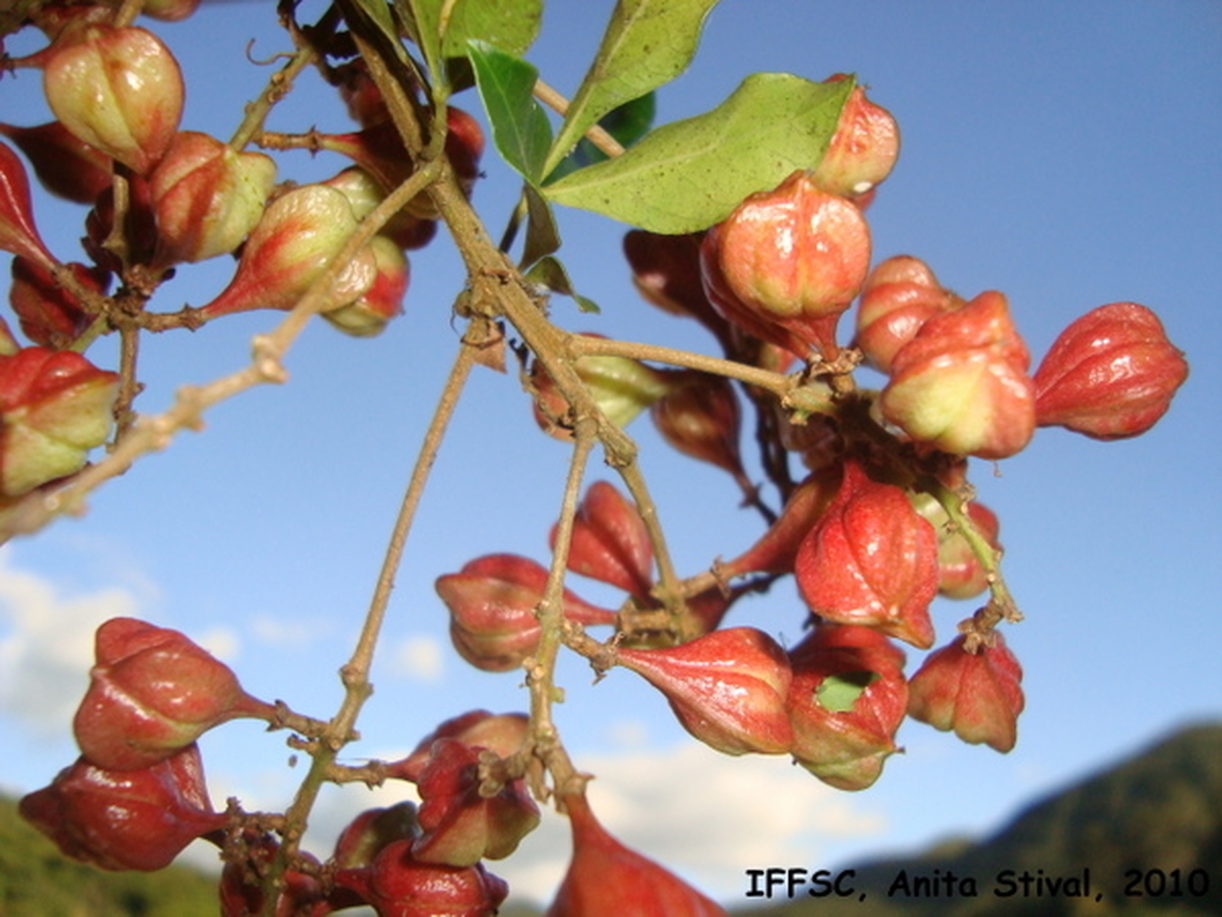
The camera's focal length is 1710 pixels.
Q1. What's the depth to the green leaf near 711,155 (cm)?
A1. Estimated at 17.2 cm.

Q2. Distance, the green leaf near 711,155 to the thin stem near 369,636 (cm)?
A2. Best guess: 5.9 cm.

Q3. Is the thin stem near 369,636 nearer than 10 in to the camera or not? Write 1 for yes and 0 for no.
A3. 1

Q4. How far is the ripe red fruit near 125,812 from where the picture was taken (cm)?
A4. That's 17.1 cm.

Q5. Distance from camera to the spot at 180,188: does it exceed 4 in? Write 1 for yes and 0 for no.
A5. 1

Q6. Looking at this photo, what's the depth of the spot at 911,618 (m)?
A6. I'd estimate 0.166 m.

